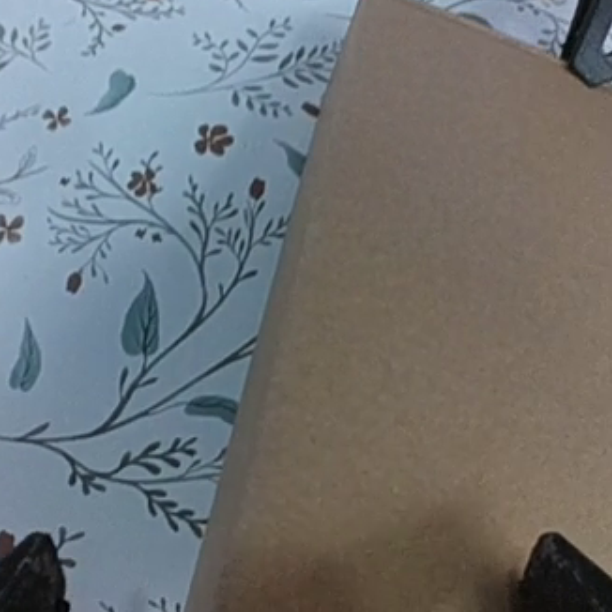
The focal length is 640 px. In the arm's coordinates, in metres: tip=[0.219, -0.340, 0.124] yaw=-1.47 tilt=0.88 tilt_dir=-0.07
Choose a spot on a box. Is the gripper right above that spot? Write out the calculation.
Box: at (558, 318)
Going straight down, the gripper lands at: (295, 578)
Error right in the picture ≈ 0.072 m
Error up in the picture ≈ 0.056 m
Picture right, in the arm's axes = (cos(yaw), sin(yaw)) = (cos(-1.47), sin(-1.47)) = (0.101, -0.995)
Picture up, in the arm's axes = (-sin(yaw), cos(yaw)) = (0.995, 0.101)
Move = error right × picture right + error up × picture up = 0.072 × (0.101, -0.995) + 0.056 × (0.995, 0.101) = (0.063, -0.066) m
Goal = tip + move = (0.219, -0.340) + (0.063, -0.066) = (0.282, -0.406) m
Distance to move = √(0.063² + (-0.066)²) = 0.091 m
Lined up (within 0.02 m)? 0.091 ≥ 0.02, so no
